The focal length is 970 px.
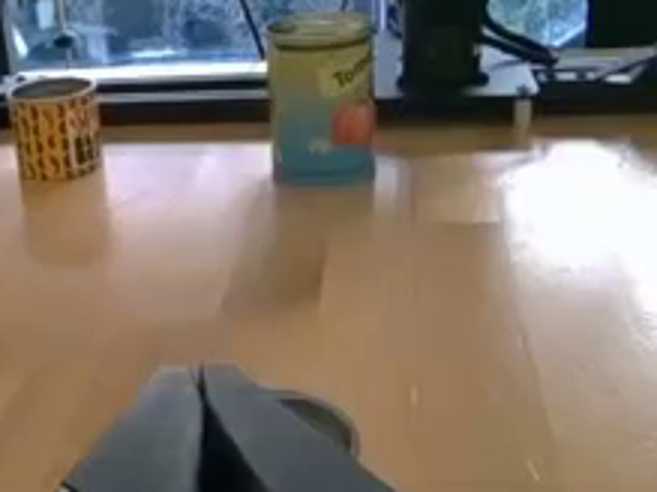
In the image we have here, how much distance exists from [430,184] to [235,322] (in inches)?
8.15

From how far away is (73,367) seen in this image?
0.439 metres

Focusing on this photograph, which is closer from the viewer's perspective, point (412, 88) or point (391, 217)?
point (391, 217)

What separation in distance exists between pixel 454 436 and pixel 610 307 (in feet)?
0.430

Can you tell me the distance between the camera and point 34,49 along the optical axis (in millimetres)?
2820

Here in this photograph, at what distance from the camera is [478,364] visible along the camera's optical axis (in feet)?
1.462

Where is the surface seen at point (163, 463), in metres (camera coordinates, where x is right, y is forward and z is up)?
(-0.013, 0.078, -0.018)

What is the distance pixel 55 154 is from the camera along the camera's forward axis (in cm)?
65.6

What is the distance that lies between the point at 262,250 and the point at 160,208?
94mm

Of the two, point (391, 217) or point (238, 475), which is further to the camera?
point (391, 217)

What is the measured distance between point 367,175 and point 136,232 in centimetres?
15.9

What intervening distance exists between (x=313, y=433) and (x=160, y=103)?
70.3cm

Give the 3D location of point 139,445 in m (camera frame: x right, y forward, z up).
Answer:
(-0.016, 0.082, -0.017)

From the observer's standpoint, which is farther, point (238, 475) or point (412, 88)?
point (412, 88)

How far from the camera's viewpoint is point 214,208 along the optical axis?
610 mm

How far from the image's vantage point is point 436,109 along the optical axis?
2.438 ft

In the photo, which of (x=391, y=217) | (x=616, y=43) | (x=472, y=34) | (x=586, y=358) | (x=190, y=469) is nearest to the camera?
(x=190, y=469)

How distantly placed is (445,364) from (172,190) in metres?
0.261

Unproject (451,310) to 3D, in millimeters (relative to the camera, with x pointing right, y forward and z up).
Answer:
(55, 488, -31)

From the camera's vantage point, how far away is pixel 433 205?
0.608 meters

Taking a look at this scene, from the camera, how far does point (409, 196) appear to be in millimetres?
619

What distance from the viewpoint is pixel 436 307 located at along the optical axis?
1.611ft

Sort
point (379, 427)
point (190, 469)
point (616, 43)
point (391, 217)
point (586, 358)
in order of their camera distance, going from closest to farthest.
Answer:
point (190, 469)
point (379, 427)
point (586, 358)
point (391, 217)
point (616, 43)
